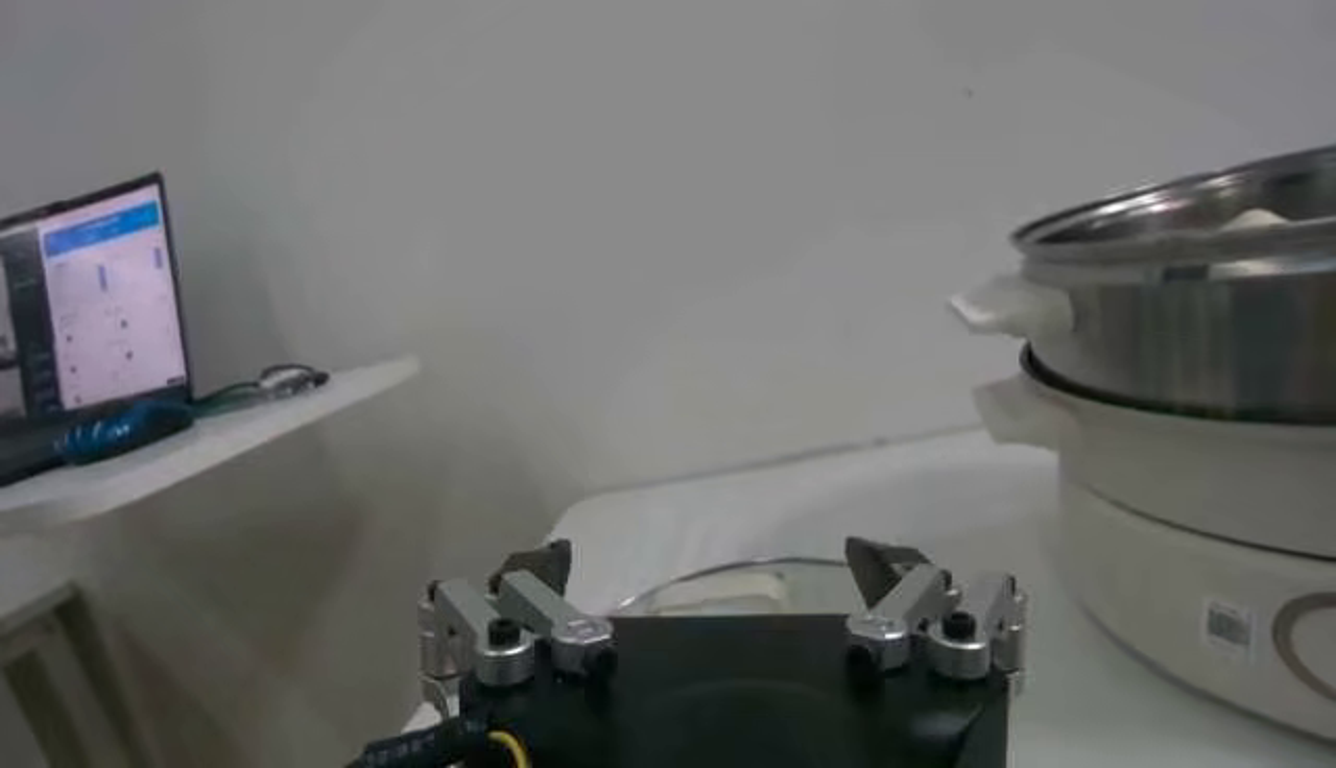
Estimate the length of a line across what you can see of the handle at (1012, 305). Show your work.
Actual span ≈ 6.4 cm
Edge pixels: (948, 305), (1069, 305)
Apparent span = 1069 - 948 = 121 px
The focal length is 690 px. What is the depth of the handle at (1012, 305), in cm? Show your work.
Distance = focal length * actual span / apparent span = 690 * 6.4 / 121 = 36.5 cm
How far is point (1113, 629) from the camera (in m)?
0.36
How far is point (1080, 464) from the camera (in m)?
0.35
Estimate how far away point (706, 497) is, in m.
0.70
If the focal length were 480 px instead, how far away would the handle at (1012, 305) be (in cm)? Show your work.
Distance = focal length * actual span / apparent span = 480 * 6.4 / 121 = 25.4 cm
